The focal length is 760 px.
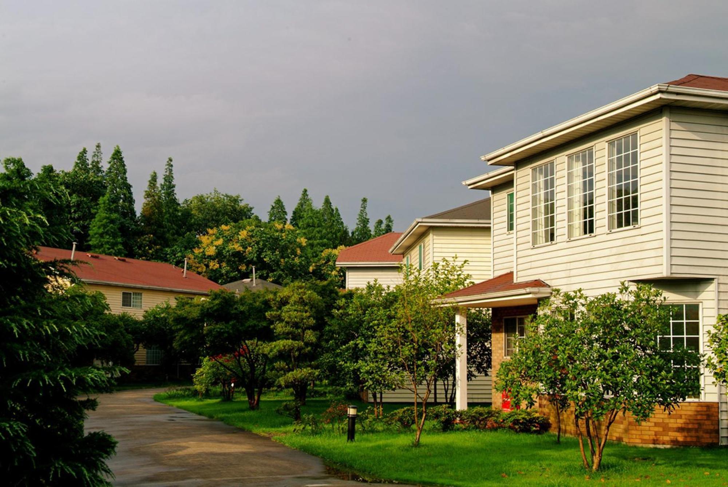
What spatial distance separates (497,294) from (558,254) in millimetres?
1831

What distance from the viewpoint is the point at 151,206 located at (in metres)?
72.4

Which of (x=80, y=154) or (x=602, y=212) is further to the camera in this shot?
(x=80, y=154)

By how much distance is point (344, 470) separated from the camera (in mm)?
13938

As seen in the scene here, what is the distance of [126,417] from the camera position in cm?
2533

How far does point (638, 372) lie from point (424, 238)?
1732cm

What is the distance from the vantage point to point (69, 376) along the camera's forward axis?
8.26m

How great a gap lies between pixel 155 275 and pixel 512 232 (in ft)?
125

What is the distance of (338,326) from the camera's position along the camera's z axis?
75.9 ft

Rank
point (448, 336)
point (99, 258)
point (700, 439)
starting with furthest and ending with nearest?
point (99, 258) > point (448, 336) > point (700, 439)

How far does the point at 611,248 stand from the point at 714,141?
299cm

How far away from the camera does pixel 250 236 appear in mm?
63531

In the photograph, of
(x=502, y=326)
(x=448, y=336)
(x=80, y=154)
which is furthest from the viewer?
(x=80, y=154)

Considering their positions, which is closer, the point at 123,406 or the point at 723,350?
the point at 723,350

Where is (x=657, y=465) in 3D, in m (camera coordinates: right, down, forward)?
(5.16, 3.90, 13.33)

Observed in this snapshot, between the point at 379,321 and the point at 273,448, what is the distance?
3.76 metres

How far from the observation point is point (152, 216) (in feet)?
238

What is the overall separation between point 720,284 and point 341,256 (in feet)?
78.2

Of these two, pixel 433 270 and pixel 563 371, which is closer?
pixel 563 371

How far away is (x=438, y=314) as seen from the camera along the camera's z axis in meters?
17.1

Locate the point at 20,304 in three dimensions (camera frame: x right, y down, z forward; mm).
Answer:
(-4017, 716, 8883)

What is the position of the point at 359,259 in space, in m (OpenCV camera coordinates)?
(-0.24, 0.78, 37.06)

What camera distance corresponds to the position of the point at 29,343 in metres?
8.55
